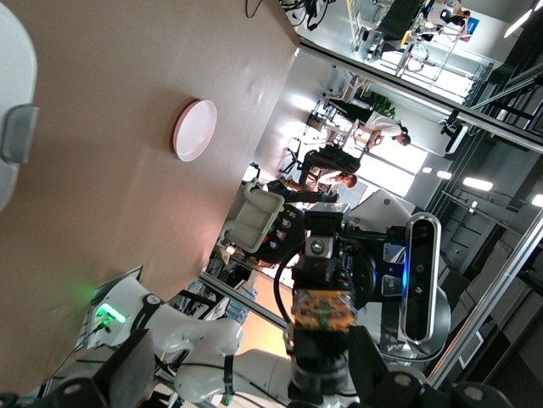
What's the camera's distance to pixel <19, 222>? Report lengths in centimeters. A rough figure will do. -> 56 cm
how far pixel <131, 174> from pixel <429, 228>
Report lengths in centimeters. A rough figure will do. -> 70 cm
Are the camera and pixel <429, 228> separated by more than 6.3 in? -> yep
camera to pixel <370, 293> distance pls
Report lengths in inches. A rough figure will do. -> 11 in
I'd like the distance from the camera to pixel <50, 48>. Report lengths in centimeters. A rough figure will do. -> 48 cm
